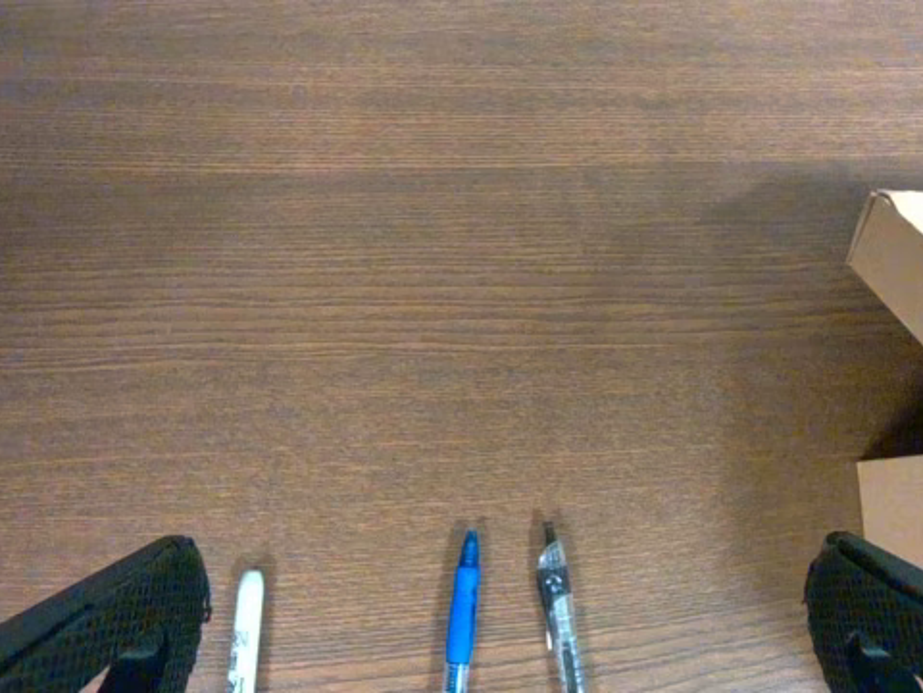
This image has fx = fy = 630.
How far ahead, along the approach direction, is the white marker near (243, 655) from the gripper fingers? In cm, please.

11.4 centimeters.

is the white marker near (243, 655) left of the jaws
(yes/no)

Yes

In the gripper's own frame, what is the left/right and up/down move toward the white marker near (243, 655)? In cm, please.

It's 12.1 centimeters to the left and 17.0 centimeters down in the gripper's frame.

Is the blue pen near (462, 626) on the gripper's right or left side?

Easy: left.

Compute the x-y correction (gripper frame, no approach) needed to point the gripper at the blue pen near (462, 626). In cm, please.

Aligning the claw with the blue pen near (462, 626) in the gripper's frame takes 2.4 centimeters to the left and 16.3 centimeters down.

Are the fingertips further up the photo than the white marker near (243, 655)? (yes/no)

Yes.

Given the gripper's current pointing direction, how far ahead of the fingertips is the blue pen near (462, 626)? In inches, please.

4.9 inches ahead.

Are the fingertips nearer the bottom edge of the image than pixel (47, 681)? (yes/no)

No.

